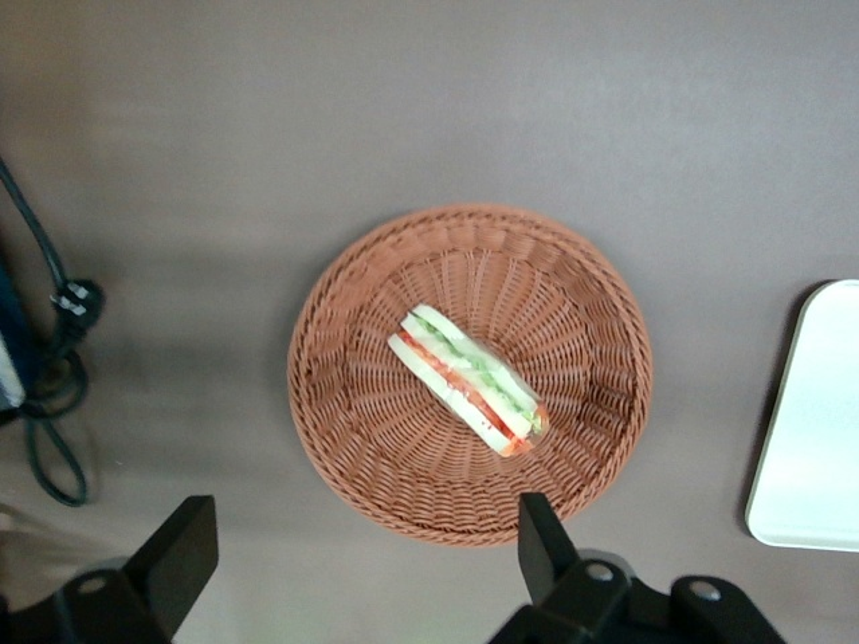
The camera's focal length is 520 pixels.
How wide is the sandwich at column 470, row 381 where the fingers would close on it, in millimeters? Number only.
51
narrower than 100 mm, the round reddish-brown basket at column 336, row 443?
No.
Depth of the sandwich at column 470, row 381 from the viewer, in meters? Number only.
0.381
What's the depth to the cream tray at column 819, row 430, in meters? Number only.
0.483
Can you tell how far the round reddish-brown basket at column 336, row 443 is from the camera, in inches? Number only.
17.9
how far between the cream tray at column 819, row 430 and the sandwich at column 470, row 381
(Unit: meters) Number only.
0.354
